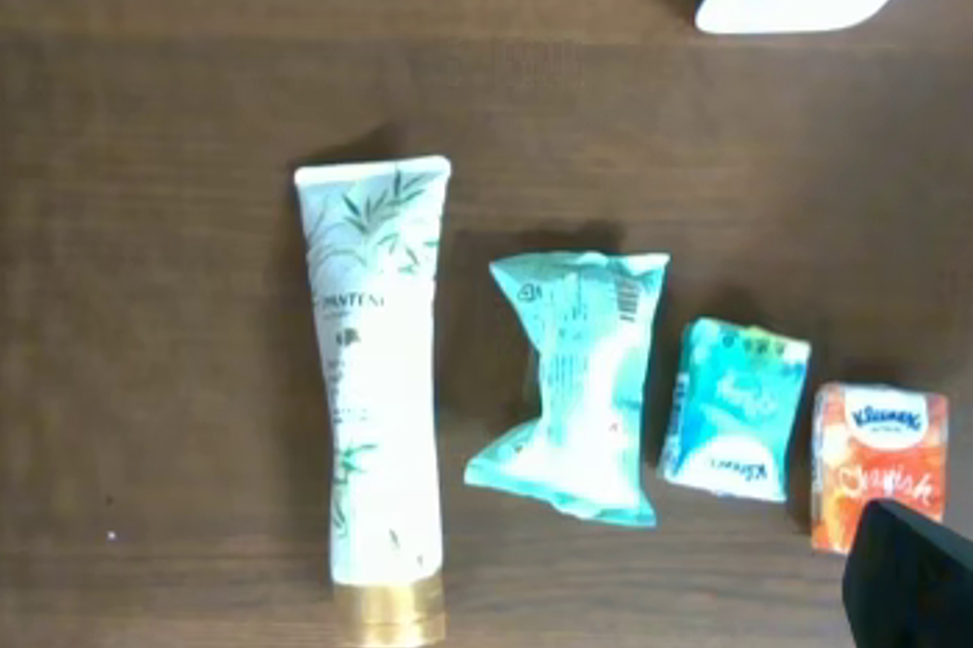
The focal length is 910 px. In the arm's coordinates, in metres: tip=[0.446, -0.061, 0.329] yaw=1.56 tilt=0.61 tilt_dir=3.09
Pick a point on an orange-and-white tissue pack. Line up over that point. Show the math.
Orange-and-white tissue pack: at (879, 465)
Spot straight below the gripper: (389, 419)
Offset right in the picture ≈ 0.223 m
Offset up in the picture ≈ -0.022 m
Picture right, in the arm's axes = (cos(yaw), sin(yaw)) = (cos(1.56), sin(1.56)) = (0.011, 1.000)
Picture up, in the arm's axes = (-sin(yaw), cos(yaw)) = (-1.000, 0.011)
Move = offset right × picture right + offset up × picture up = 0.223 × (0.011, 1.000) + (-0.022) × (-1.000, 0.011) = (0.024, 0.223) m
Goal = tip + move = (0.446, -0.061) + (0.024, 0.223) = (0.470, 0.162) m
Length of the move = √(0.024² + 0.223²) = 0.224 m
Lined up before the move (within 0.02 m)? 0.224 ≥ 0.02, so no
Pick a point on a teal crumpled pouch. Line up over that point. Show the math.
Teal crumpled pouch: at (574, 418)
Spot straight below the gripper: (389, 419)
Offset right in the picture ≈ 0.078 m
Offset up in the picture ≈ 0.001 m
Picture right, in the arm's axes = (cos(yaw), sin(yaw)) = (cos(1.56), sin(1.56)) = (0.011, 1.000)
Picture up, in the arm's axes = (-sin(yaw), cos(yaw)) = (-1.000, 0.011)
Move = offset right × picture right + offset up × picture up = 0.078 × (0.011, 1.000) + 0.001 × (-1.000, 0.011) = (0.000, 0.078) m
Goal = tip + move = (0.446, -0.061) + (0.000, 0.078) = (0.446, 0.017) m
Length of the move = √(0.000² + 0.078²) = 0.078 m
Lined up before the move (within 0.02 m)? 0.078 ≥ 0.02, so no
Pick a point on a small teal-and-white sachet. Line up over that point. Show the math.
Small teal-and-white sachet: at (738, 412)
Spot straight below the gripper: (389, 419)
Offset right in the picture ≈ 0.155 m
Offset up in the picture ≈ 0.003 m
Picture right, in the arm's axes = (cos(yaw), sin(yaw)) = (cos(1.56), sin(1.56)) = (0.011, 1.000)
Picture up, in the arm's axes = (-sin(yaw), cos(yaw)) = (-1.000, 0.011)
Move = offset right × picture right + offset up × picture up = 0.155 × (0.011, 1.000) + 0.003 × (-1.000, 0.011) = (-0.001, 0.155) m
Goal = tip + move = (0.446, -0.061) + (-0.001, 0.155) = (0.445, 0.094) m
Length of the move = √((-0.001)² + 0.155²) = 0.155 m
Lined up before the move (within 0.02 m)? 0.155 ≥ 0.02, so no
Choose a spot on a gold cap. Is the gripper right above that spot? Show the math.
Gold cap: at (390, 616)
Spot straight below the gripper: (389, 419)
Offset right in the picture ≈ 0.001 m
Offset up in the picture ≈ -0.081 m
Picture right, in the arm's axes = (cos(yaw), sin(yaw)) = (cos(1.56), sin(1.56)) = (0.011, 1.000)
Picture up, in the arm's axes = (-sin(yaw), cos(yaw)) = (-1.000, 0.011)
Move = offset right × picture right + offset up × picture up = 0.001 × (0.011, 1.000) + (-0.081) × (-1.000, 0.011) = (0.081, 0.000) m
Goal = tip + move = (0.446, -0.061) + (0.081, 0.000) = (0.527, -0.061) m
Length of the move = √(0.081² + 0.000²) = 0.081 m
Lined up (within 0.02 m)? 0.081 ≥ 0.02, so no
